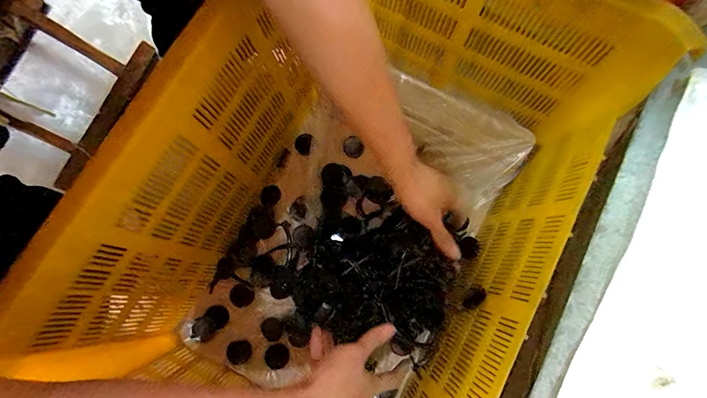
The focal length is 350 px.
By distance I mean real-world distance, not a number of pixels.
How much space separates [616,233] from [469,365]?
0.20 meters

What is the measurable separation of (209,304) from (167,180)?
0.768 feet

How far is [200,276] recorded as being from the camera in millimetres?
495

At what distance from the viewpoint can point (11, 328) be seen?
0.923 feet

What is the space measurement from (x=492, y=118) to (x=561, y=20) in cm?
15.1

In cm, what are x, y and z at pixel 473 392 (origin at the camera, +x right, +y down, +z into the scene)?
(12.6, 20.3, 36.1)

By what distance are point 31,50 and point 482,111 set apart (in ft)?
2.60

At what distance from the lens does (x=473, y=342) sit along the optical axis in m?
0.41

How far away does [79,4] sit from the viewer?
0.65 meters

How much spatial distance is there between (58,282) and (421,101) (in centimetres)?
47.5

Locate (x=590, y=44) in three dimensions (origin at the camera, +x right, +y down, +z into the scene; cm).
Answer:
(25.6, -16.7, 38.0)

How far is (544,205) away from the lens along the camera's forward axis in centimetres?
41.7

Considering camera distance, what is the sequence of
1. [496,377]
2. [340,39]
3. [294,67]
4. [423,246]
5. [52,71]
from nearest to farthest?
1. [340,39]
2. [496,377]
3. [294,67]
4. [423,246]
5. [52,71]

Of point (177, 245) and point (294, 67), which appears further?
point (294, 67)

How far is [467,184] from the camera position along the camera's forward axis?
1.776ft

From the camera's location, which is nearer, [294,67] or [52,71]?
[294,67]

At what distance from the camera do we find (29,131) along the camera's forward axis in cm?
52.8

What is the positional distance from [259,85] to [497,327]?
394mm

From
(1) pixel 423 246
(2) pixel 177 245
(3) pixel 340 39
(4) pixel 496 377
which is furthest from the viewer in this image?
(1) pixel 423 246

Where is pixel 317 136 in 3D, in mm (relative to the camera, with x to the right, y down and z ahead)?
(-58, -101, 563)

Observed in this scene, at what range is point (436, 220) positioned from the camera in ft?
1.27

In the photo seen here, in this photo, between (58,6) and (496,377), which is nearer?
(496,377)

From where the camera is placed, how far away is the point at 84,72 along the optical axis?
626mm
